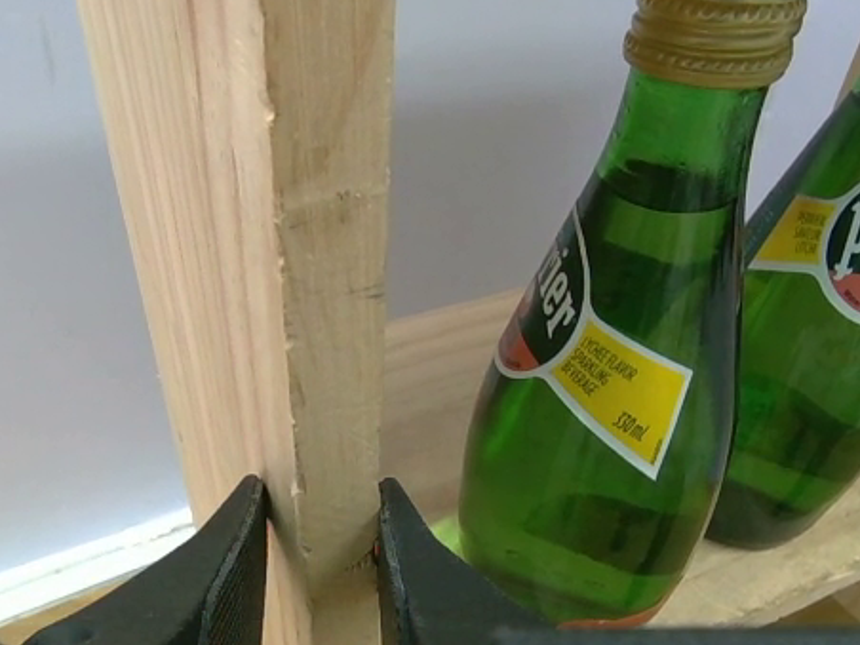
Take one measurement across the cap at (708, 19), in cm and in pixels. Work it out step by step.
True span ≈ 2.6 cm
Edge pixels: (638, 8), (793, 34)
Span in the image = √((793 − 638)² + (34 − 8)²) = 157 px
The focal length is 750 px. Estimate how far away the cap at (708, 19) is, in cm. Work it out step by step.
Depth = focal length × true span / span in the image = 750 × 2.6 / 157 = 12.4 cm
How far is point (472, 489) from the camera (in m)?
0.210
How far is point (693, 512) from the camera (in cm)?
18.2
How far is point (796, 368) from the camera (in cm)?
21.4
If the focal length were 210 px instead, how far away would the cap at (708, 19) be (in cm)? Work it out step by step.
Depth = focal length × true span / span in the image = 210 × 2.6 / 157 = 3.5 cm
